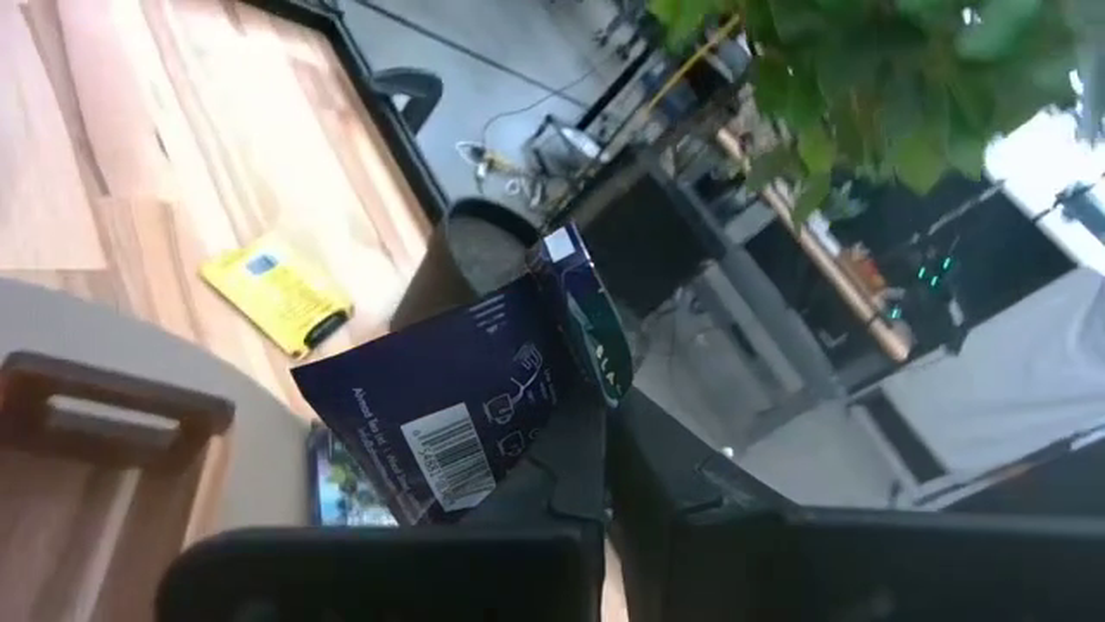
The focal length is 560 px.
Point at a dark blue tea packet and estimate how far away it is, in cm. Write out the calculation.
Pixel: (435, 399)
Edge pixels: (354, 455), (615, 318)
Size in the image = √((615 - 354)² + (455 - 318)²) = 295 px
Actual size ≈ 5.4 cm
Depth = focal length · actual size / size in the image = 560 · 5.4 / 295 = 10.3 cm
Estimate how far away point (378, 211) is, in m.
0.465
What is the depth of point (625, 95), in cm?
367.2
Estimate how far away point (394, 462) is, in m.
0.104
